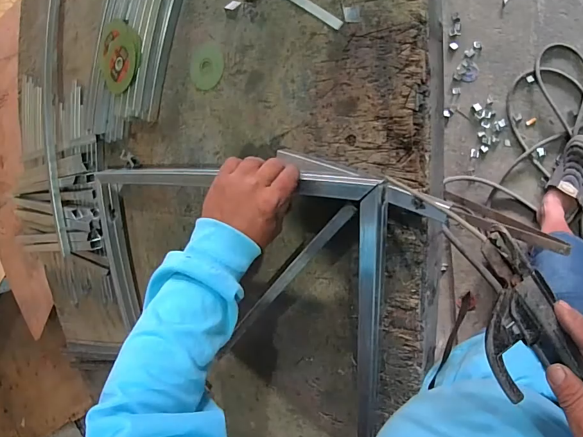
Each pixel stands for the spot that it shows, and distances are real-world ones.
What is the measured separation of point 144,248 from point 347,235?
17.26 inches

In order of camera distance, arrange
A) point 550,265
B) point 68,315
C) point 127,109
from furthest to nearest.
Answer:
point 68,315 → point 127,109 → point 550,265

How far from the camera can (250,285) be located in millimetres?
613

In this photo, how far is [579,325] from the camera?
0.675 feet

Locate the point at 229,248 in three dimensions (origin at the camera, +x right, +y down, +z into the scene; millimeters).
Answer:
(-64, 30, 402)

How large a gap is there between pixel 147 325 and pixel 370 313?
250 millimetres

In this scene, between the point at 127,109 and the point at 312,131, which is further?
the point at 127,109

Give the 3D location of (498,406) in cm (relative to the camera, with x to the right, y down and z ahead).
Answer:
(18.1, 16.5, 28.6)

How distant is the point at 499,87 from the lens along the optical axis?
960 millimetres

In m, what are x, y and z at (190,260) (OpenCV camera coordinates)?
(-0.102, 0.040, 0.386)

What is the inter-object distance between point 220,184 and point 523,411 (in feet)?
1.233

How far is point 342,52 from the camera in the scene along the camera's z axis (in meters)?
0.448

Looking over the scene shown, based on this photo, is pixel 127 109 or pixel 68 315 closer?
pixel 127 109

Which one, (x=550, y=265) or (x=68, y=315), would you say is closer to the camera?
(x=550, y=265)

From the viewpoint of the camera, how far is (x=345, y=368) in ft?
1.841

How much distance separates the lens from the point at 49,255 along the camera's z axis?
0.972 meters

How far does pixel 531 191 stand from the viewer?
0.968 metres

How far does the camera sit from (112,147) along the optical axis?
742mm

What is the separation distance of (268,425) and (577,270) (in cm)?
63.5

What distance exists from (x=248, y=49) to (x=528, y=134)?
0.826 metres

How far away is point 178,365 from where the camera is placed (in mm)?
330

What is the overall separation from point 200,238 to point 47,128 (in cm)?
63.8

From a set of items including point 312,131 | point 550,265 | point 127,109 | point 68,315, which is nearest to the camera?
point 312,131
